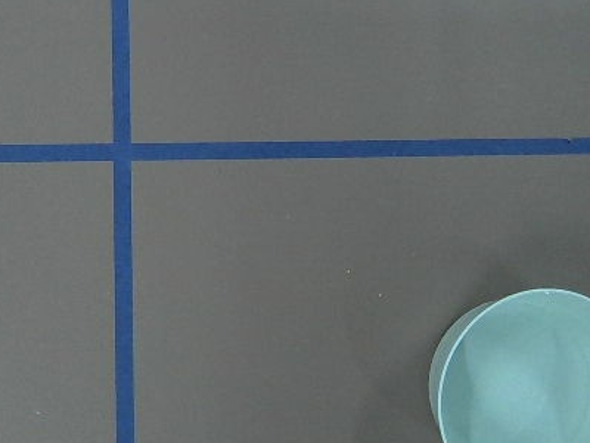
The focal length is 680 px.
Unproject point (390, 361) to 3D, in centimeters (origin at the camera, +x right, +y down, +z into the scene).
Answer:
(5.5, 8.1, 41.3)

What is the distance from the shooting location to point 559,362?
0.426 meters

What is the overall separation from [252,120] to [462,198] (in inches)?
5.26

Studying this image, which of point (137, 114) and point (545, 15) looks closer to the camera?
point (137, 114)

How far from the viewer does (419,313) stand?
0.416m

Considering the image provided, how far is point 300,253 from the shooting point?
1.320 ft

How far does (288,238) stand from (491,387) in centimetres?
14.9

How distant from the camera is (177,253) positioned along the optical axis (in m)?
0.390

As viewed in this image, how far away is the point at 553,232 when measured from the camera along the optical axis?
429 millimetres

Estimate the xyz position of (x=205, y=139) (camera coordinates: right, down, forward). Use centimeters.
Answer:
(-5.2, -4.7, 39.2)

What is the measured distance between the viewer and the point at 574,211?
431mm

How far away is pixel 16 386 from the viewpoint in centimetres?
37.7

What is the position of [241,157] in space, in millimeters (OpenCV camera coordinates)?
(-31, -37, 395)

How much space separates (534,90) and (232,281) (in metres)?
0.216

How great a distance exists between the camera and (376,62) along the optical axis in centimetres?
40.8

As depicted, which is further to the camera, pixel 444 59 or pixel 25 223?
pixel 444 59

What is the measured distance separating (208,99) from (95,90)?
0.065 meters

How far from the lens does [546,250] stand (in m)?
0.428

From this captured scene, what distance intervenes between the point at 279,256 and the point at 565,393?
0.189 m

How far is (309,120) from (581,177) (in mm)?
171

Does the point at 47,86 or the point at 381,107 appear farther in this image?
the point at 381,107
